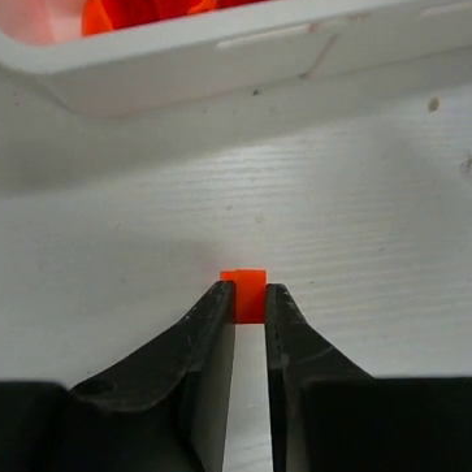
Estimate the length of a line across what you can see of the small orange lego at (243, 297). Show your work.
Real span ≈ 1.6 cm
Edge pixels: (243, 268), (243, 324)
Apparent span = 324 - 268 = 56 px
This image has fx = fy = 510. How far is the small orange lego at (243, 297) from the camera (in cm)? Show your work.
Distance = focal length × real span / apparent span = 510 × 1.6 / 56 = 14.6 cm
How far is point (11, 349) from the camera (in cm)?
16.0
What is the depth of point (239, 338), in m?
0.175
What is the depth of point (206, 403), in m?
0.086
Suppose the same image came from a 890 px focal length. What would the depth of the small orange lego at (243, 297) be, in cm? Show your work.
Distance = focal length × real span / apparent span = 890 × 1.6 / 56 = 25.4 cm
